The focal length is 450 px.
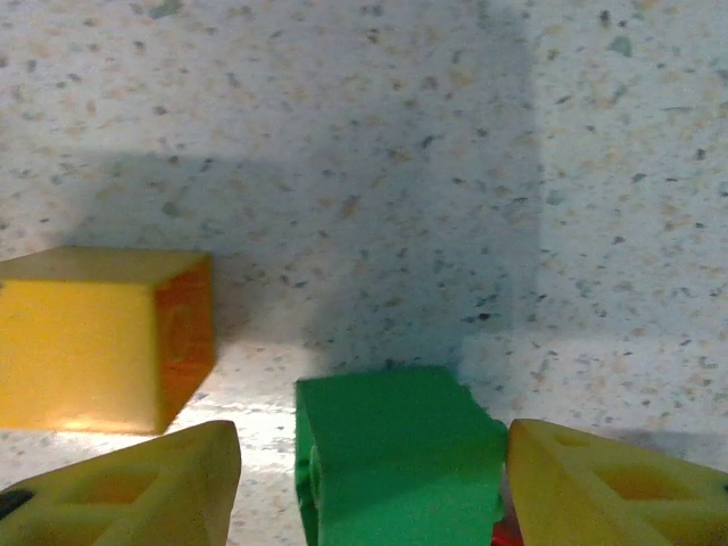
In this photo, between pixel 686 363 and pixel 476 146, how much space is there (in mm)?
81

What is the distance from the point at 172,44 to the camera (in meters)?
0.099

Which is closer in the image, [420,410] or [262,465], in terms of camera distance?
[420,410]

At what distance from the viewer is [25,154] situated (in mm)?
105

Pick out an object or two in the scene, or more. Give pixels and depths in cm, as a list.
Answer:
- green brick (393, 455): 8.5 cm
- yellow brick (91, 336): 8.2 cm

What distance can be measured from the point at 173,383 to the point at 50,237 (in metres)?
0.054

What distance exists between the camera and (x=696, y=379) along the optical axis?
118mm

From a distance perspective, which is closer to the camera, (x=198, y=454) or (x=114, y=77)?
(x=198, y=454)

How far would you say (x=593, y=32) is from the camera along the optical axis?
0.321 ft

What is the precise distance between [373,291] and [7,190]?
93mm

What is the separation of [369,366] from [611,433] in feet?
0.231

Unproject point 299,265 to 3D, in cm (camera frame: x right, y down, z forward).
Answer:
(-1.6, -0.3, 11.1)

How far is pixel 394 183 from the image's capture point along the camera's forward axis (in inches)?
4.19

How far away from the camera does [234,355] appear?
0.386ft

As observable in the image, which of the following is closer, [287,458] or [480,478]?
[480,478]

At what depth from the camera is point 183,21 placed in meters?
0.098

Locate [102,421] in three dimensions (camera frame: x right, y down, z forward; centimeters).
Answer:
(-5.1, 2.8, 8.6)

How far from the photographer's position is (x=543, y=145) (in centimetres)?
10.4
